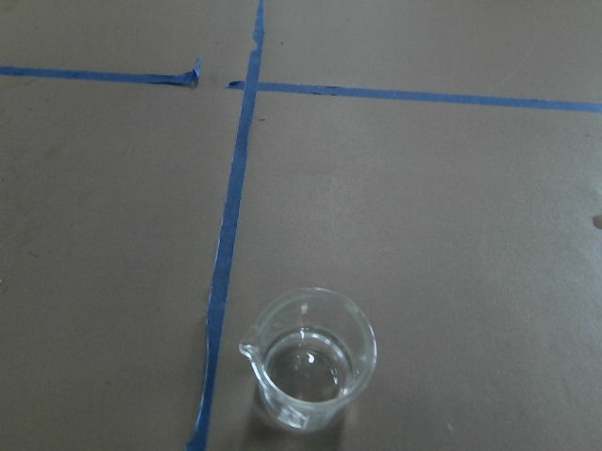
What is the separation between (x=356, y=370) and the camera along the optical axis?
22.8 centimetres

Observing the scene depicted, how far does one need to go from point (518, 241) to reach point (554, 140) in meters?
0.106

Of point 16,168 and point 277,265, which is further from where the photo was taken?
point 16,168

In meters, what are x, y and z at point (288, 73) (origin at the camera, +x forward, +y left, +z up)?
(0.355, 0.011, 0.123)

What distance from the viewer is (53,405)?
0.688 ft

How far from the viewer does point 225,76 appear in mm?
348

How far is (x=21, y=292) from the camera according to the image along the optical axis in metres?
0.240

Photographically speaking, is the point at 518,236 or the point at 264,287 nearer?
the point at 264,287

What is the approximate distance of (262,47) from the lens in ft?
1.220

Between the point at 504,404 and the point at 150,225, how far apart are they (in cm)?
22.2

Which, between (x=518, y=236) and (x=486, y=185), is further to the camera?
(x=486, y=185)

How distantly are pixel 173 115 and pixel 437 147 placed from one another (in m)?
0.196

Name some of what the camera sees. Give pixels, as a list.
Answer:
- glass (308, 357)

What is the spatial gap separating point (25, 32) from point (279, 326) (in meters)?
0.335

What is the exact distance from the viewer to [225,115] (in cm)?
32.4

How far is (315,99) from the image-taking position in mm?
340

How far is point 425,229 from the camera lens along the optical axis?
27.9 cm

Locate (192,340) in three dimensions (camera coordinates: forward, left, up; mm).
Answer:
(231, 58, -62)
